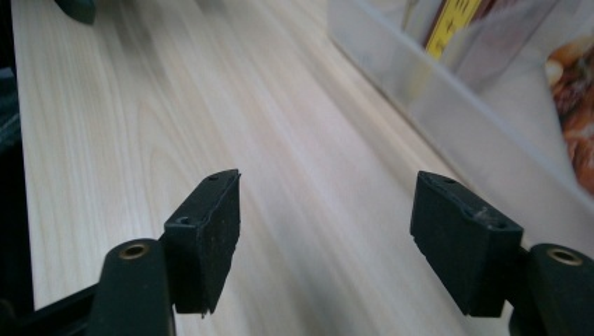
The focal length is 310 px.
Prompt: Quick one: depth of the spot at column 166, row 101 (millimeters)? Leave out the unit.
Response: 200

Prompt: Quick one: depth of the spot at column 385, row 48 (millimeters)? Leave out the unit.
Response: 167

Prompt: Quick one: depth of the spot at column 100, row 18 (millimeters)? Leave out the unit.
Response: 251

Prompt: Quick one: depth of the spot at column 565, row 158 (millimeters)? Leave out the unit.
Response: 175

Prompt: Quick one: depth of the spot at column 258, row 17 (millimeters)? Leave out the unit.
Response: 250

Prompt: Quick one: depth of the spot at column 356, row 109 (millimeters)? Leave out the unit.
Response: 195

